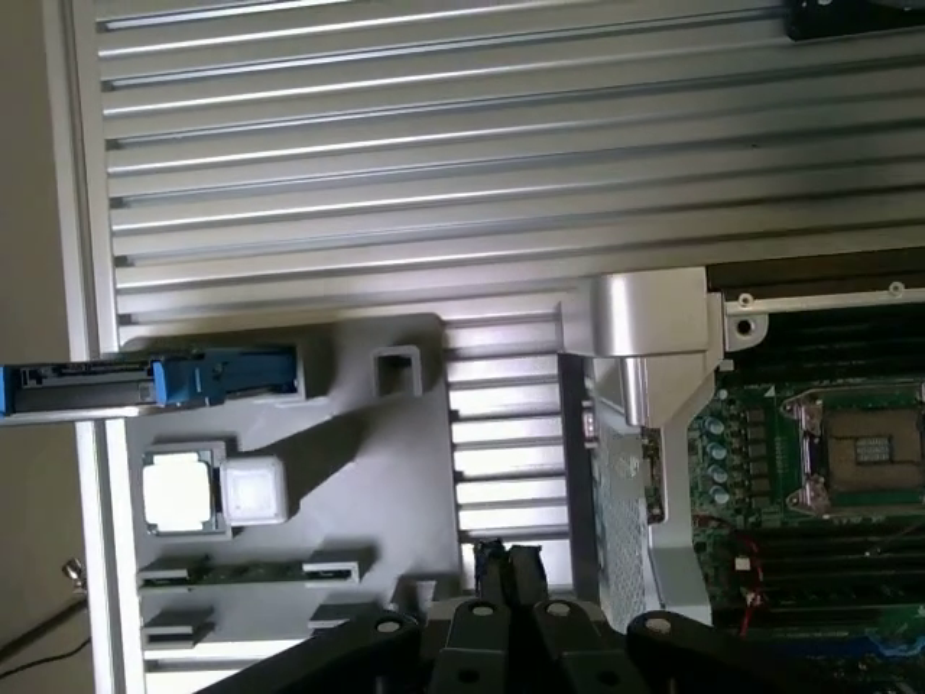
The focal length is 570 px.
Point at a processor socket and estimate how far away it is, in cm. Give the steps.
Position in the image: (862, 441)
Opposite edges: (852, 386), (858, 516)
Size in pixels = sqrt((858 - 852)**2 + (516 - 386)**2) = 130 px
Real size ~ 7.7 cm
Distance from the camera = focal length * real size / size in pixels = 570 * 7.7 / 130 = 33.8 cm
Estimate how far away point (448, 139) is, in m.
0.37
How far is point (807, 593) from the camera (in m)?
0.33
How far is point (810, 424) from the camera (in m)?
0.33
